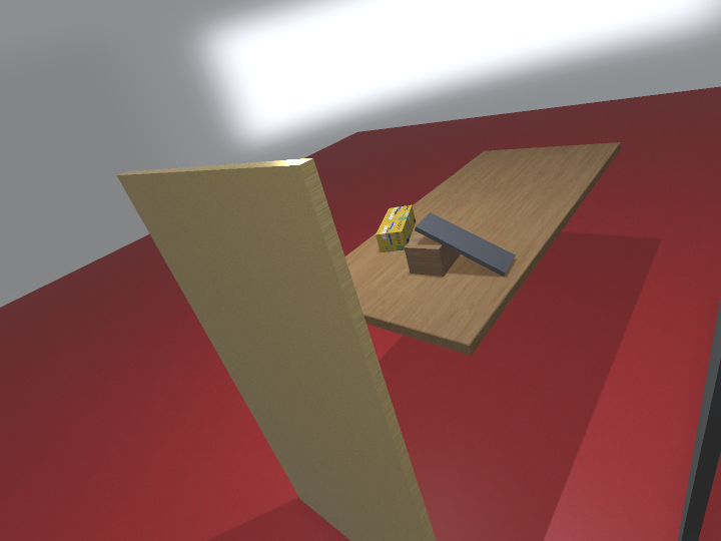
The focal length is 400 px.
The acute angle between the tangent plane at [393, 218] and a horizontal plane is 0 deg.
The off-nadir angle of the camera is 62 deg.
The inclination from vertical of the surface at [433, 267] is 0 deg.
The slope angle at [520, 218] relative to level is 0 deg.
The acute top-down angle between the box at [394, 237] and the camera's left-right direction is 74 deg.
